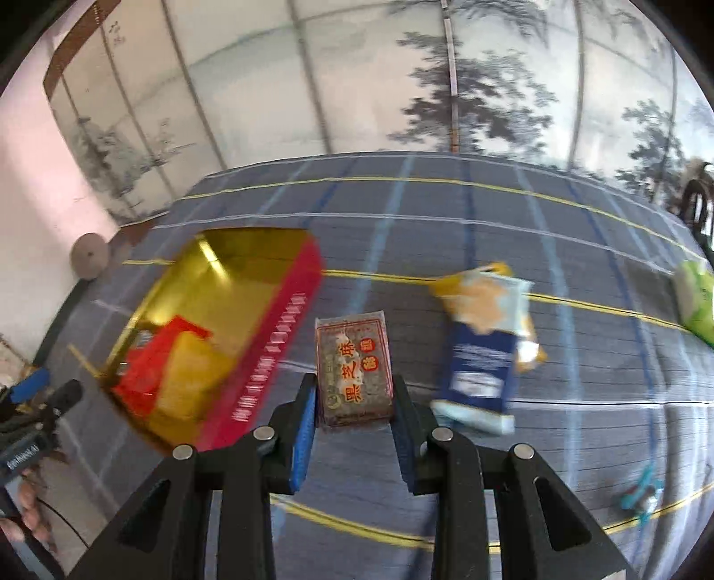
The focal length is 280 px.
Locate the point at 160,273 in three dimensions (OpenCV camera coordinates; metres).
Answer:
(-0.309, -0.057, 0.363)

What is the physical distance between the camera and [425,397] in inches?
7.42

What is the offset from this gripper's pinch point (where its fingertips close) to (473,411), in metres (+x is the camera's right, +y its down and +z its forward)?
(0.079, 0.031, 0.030)

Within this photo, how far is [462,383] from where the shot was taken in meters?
0.17

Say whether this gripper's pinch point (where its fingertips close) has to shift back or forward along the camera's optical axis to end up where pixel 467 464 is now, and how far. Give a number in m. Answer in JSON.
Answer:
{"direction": "back", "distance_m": 0.070}

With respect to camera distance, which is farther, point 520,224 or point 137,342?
point 520,224

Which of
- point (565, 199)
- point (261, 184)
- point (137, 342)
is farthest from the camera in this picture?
point (261, 184)

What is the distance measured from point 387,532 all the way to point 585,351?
0.717 ft

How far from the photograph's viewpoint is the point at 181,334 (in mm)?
210

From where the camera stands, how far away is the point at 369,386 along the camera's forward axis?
0.11m

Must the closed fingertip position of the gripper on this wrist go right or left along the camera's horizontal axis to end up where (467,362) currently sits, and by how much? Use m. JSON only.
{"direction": "right", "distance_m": 0.078}

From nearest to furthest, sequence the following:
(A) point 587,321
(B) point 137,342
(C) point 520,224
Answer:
(A) point 587,321
(B) point 137,342
(C) point 520,224

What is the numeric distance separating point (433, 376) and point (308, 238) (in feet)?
0.53

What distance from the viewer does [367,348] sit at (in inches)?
4.60

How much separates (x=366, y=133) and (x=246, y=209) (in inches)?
27.03

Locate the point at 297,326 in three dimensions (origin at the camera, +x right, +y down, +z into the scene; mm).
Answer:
(-49, 16, 248)

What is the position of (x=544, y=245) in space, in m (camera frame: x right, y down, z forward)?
(0.229, -0.075, 0.261)

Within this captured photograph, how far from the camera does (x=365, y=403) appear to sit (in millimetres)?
102

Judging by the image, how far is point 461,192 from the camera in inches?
13.67

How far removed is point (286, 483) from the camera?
0.06 m

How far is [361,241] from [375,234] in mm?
19

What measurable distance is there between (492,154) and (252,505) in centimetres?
107.1

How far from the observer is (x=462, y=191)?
1.149 feet

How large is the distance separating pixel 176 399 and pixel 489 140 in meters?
1.06

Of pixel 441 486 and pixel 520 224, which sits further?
pixel 520 224

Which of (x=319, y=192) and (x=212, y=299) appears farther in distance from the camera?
(x=319, y=192)

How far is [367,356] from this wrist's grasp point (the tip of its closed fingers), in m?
0.02
